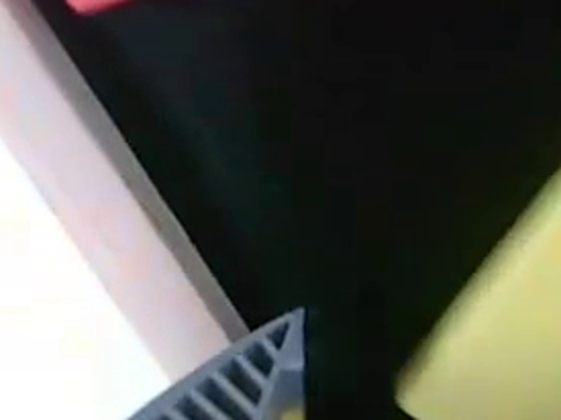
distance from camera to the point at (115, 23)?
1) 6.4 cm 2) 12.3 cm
2)
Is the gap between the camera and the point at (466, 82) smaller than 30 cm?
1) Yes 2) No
1)
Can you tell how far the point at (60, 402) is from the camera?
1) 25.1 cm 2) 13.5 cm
2)
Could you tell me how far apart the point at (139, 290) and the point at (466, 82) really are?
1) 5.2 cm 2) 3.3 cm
1)
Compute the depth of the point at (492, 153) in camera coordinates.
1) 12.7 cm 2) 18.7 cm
1)
